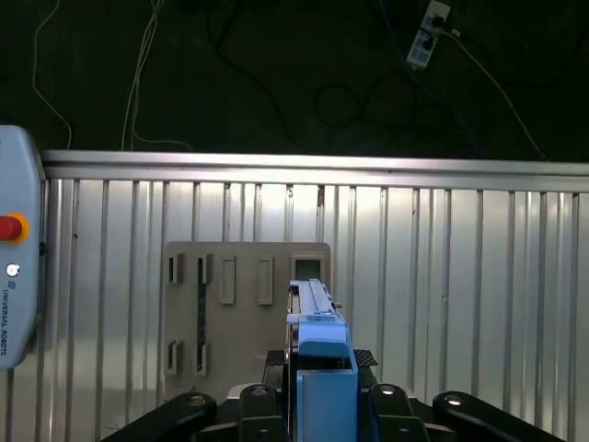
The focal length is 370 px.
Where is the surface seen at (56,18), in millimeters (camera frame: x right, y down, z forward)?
(-889, -780, 1356)

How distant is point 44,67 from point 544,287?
1.678 m

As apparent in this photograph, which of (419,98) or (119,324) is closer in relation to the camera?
(119,324)

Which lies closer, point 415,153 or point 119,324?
point 119,324

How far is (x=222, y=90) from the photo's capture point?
4.304ft

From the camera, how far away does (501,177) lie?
0.455 metres

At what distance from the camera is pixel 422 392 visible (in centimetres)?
45.2

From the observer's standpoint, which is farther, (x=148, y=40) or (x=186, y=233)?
(x=148, y=40)

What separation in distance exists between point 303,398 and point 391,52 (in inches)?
54.86

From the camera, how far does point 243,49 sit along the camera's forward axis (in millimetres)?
1310

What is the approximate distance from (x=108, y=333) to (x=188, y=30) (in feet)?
3.988

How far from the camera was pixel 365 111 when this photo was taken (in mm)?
1291

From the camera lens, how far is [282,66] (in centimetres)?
130.3

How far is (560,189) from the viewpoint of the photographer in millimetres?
452

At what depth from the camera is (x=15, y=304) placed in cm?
43.1

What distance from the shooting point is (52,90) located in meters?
1.348

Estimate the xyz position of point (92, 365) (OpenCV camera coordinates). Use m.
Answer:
(-0.259, 0.179, 0.467)

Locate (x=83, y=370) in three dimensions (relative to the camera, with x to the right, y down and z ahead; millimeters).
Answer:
(-272, 187, 468)

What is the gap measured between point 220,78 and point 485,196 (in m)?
1.111

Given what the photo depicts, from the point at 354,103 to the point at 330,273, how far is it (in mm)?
983

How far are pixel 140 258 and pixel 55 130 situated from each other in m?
1.181
